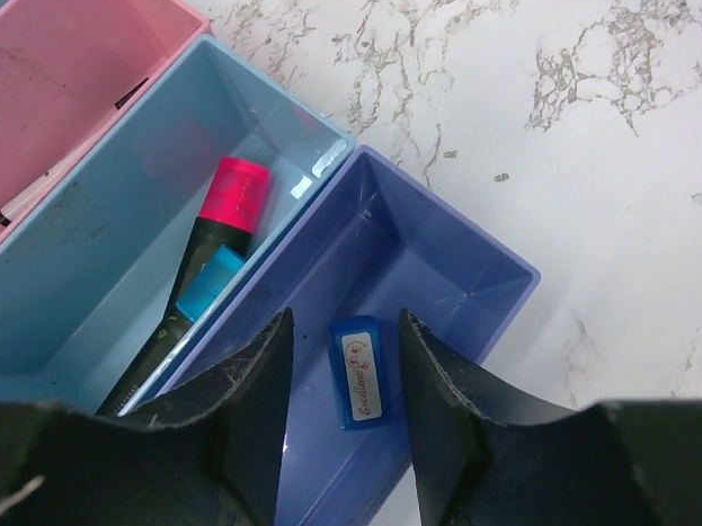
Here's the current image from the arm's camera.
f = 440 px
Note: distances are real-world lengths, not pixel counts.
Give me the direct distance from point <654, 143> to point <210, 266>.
It's about 0.227 m.
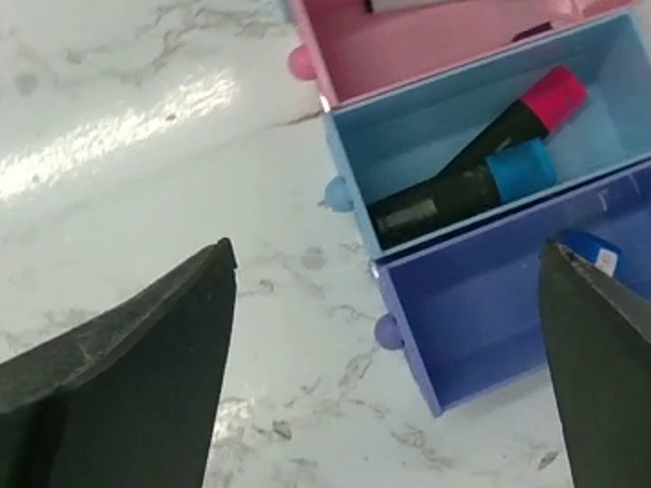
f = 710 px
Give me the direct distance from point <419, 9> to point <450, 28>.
It's about 0.021 m.
